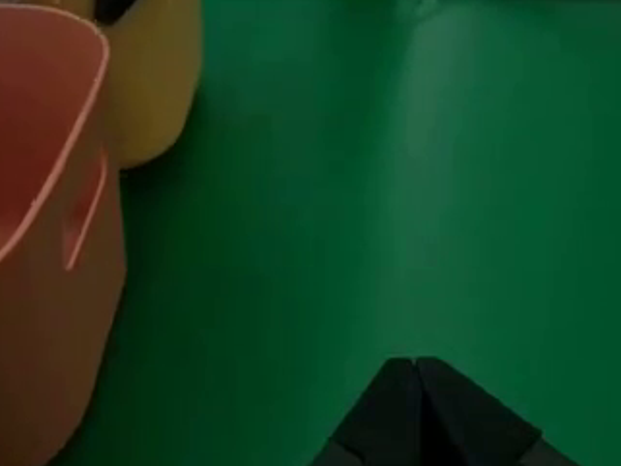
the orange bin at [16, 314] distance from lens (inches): 8
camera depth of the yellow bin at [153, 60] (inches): 13
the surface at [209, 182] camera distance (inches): 15
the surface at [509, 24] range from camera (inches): 21
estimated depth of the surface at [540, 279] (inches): 13
